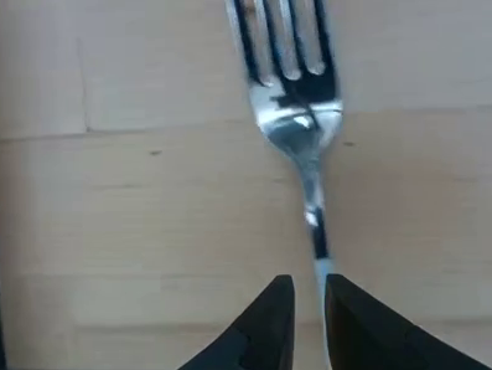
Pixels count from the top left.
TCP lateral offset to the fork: 0.002 metres left
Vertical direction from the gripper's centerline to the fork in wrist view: Up
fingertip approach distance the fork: 0.024 metres
